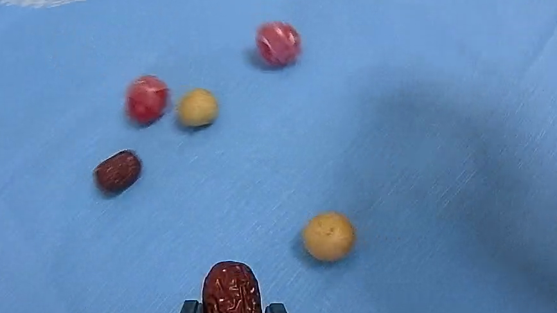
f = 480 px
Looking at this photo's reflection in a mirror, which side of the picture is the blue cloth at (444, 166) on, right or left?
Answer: Left
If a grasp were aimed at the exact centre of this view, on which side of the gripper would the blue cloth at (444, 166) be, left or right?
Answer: Right
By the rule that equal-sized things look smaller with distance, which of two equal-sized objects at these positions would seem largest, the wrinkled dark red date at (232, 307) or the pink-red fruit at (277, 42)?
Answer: The wrinkled dark red date
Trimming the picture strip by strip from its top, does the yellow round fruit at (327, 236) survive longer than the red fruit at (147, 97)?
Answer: Yes
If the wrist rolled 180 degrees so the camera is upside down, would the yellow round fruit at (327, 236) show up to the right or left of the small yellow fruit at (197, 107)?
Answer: Left
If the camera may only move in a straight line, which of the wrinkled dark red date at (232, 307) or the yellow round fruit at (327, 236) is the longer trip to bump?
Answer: The yellow round fruit
